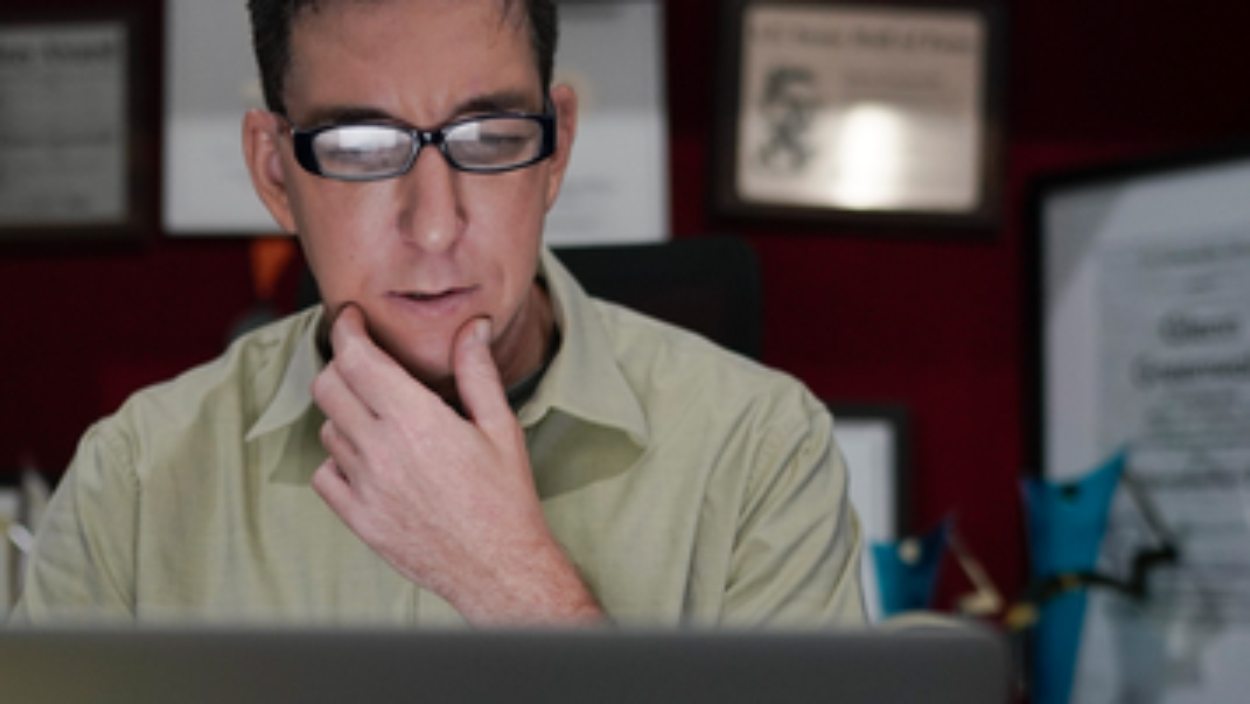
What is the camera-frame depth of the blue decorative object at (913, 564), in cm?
210.2
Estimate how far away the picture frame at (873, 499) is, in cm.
230.1
